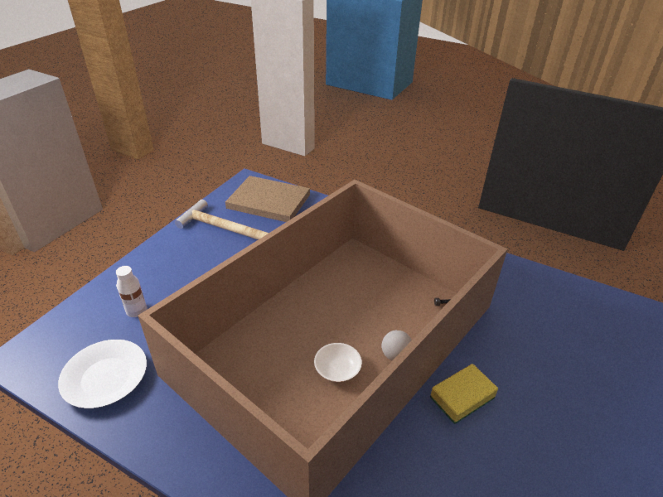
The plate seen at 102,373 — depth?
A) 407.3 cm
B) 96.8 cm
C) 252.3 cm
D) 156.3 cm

B)

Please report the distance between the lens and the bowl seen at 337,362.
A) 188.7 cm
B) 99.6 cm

B)

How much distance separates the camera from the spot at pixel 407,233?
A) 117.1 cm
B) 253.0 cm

A)

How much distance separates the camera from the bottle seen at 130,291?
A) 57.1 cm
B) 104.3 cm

B)

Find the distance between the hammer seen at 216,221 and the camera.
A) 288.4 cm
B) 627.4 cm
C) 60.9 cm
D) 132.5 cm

D)

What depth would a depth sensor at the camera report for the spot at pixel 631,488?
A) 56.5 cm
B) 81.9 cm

B)

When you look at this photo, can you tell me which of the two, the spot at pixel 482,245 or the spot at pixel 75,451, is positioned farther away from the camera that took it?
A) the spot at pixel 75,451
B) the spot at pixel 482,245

A)

